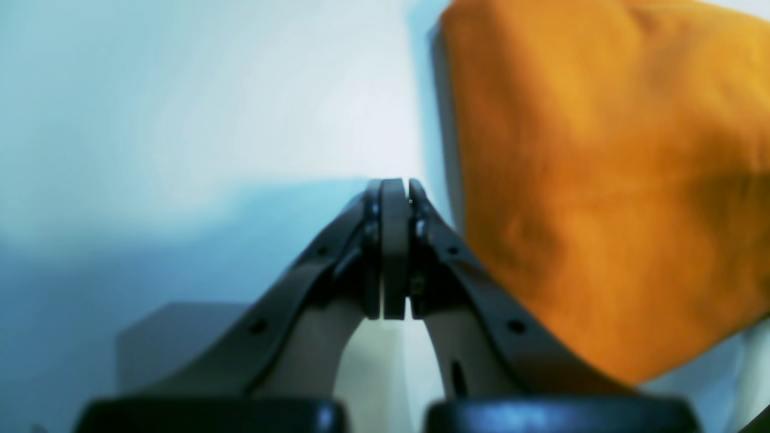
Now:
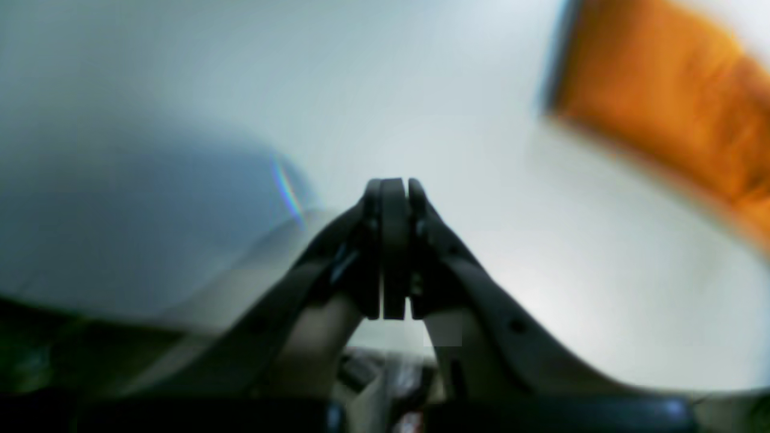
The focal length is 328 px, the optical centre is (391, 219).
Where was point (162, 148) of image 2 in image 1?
out of view
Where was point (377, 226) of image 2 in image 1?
on the gripper
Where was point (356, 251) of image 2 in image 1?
on the gripper
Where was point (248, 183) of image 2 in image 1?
out of view
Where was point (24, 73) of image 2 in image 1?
out of view
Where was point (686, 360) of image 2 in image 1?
out of view
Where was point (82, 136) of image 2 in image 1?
out of view
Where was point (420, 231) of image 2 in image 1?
on the gripper
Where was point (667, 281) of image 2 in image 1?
hidden
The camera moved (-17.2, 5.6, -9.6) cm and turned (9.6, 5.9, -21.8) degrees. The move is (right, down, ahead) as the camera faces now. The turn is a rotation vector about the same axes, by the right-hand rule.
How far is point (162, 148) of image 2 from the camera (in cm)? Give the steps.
Same point in image 1: out of view, so can't triangulate
Depth by eye ~ 12.8 cm
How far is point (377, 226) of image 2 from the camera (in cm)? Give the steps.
Same point in image 1: it moves with the camera, so can't triangulate
Depth by eye ~ 9.8 cm
